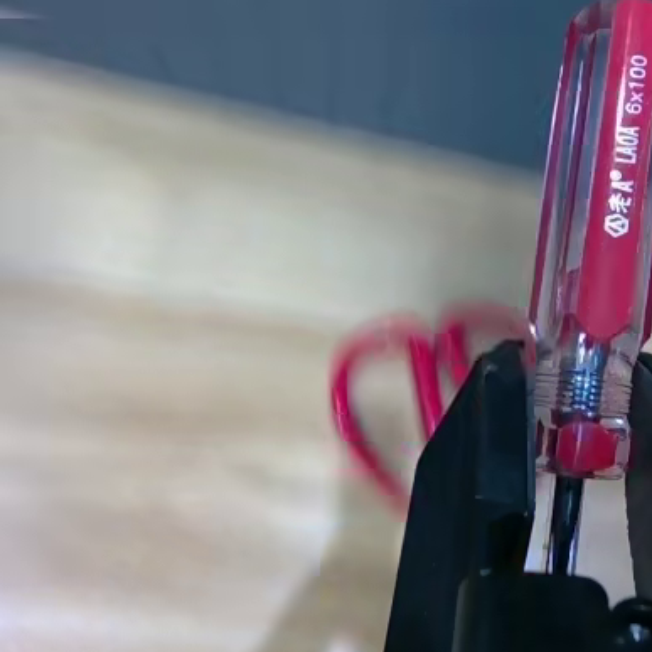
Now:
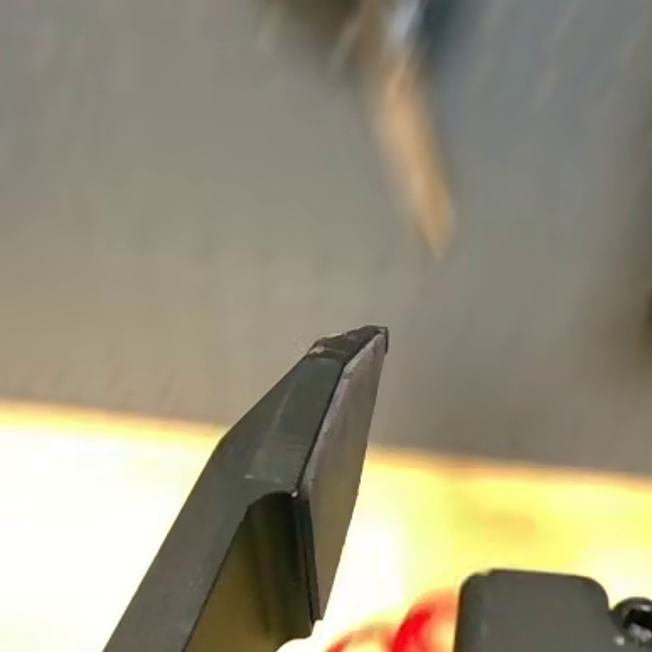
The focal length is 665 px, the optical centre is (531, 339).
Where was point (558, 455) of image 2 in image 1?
hidden
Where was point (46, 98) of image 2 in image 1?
out of view
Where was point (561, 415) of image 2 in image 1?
hidden
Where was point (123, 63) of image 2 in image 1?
out of view
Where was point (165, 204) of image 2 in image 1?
out of view
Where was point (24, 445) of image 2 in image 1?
out of view
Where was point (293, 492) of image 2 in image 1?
on the gripper
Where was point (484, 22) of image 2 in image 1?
out of view
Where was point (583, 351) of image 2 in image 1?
hidden
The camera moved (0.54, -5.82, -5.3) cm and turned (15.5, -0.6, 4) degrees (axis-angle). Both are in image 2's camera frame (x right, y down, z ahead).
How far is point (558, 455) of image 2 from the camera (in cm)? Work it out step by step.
Same point in image 1: hidden, so can't triangulate
Depth by eye ≈ 40.4 cm
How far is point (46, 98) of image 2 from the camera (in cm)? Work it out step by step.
Same point in image 1: out of view, so can't triangulate
Depth by eye ≈ 23.1 cm
